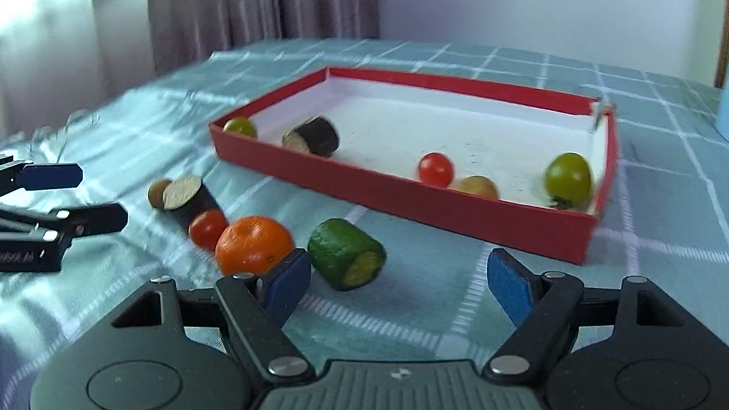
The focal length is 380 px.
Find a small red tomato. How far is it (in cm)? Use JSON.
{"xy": [435, 169], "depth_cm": 25.6}
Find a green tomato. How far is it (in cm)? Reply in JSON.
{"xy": [567, 178], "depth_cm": 22.7}
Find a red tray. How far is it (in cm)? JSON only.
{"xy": [460, 105], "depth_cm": 38.2}
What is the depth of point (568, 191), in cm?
22.7
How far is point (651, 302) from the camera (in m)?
0.072
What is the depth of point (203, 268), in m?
0.201
